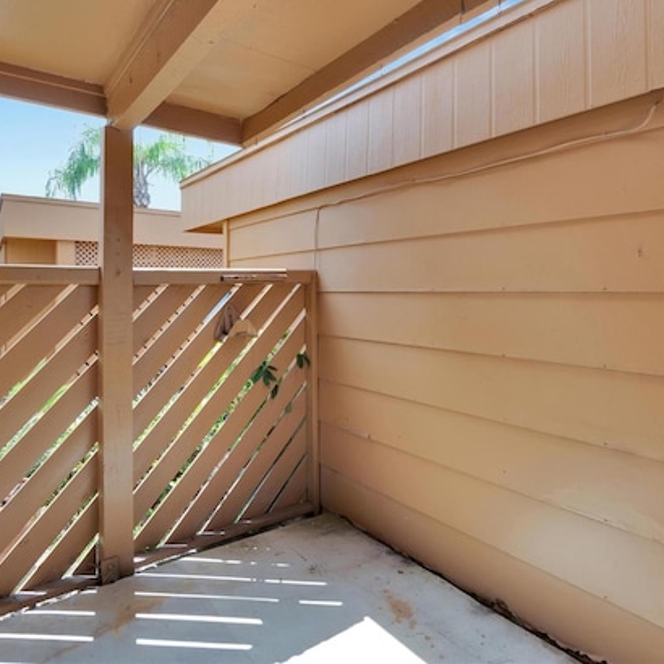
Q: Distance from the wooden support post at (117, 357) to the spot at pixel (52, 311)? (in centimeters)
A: ~37 cm.
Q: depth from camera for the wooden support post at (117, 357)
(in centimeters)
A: ~293 cm.
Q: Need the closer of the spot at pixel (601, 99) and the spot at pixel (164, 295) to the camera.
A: The spot at pixel (601, 99).
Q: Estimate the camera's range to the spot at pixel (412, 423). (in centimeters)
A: ~310 cm.
